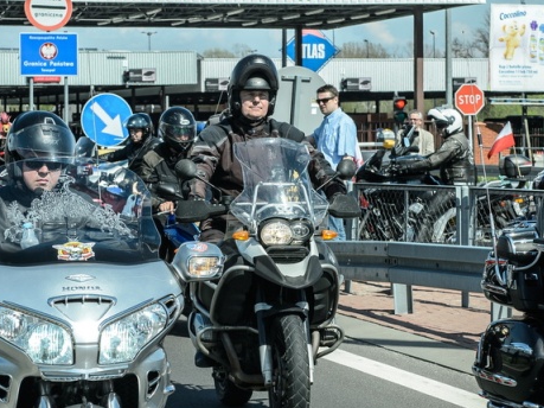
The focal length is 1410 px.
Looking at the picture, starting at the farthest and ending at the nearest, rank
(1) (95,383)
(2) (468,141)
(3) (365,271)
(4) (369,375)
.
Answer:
(2) (468,141)
(3) (365,271)
(4) (369,375)
(1) (95,383)

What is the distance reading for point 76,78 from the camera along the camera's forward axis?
57119 millimetres

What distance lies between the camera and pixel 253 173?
7.57 m

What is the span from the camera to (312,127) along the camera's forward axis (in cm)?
1580

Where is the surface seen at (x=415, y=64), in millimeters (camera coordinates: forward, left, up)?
(35751, -3633, 3529)

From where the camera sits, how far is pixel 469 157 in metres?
15.1

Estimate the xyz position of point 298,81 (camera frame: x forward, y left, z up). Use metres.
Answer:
(15.30, -0.28, 1.33)

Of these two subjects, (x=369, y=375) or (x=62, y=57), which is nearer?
(x=369, y=375)

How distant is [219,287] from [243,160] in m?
0.70

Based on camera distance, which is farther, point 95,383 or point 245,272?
point 245,272

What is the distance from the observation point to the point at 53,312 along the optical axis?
4.87m

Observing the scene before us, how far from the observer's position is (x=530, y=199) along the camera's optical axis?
37.8 feet

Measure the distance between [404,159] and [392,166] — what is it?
16 cm

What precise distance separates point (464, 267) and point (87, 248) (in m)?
6.34

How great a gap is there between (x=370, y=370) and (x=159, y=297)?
472 centimetres

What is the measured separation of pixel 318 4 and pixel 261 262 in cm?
2749

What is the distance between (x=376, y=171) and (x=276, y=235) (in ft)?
29.8

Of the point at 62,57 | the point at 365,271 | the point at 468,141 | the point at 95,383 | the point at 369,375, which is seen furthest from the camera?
the point at 62,57

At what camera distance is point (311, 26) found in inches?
1628

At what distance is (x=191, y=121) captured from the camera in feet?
41.0

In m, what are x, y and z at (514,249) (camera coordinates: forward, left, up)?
(6.66, -1.15, -0.22)

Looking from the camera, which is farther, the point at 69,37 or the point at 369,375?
the point at 69,37

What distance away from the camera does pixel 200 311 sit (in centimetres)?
775
